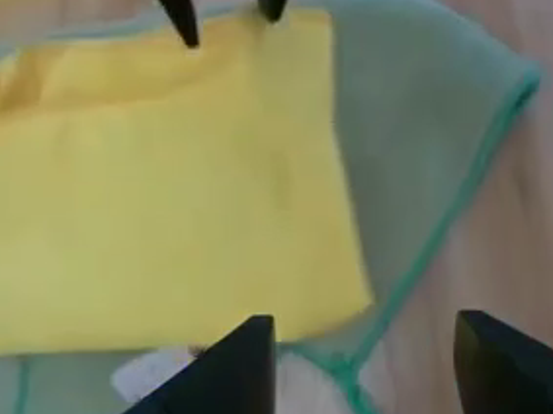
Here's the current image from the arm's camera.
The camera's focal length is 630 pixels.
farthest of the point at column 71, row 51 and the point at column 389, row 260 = point at column 71, row 51
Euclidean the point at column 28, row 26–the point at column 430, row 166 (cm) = 24.0
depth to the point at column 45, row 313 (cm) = 27.6
